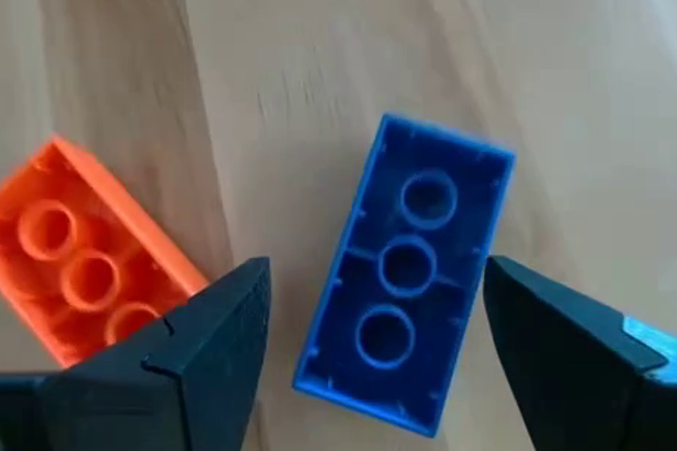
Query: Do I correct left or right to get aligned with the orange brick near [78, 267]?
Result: Looks like left.
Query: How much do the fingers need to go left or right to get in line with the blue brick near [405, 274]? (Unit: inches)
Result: Probably 0.2 inches right.
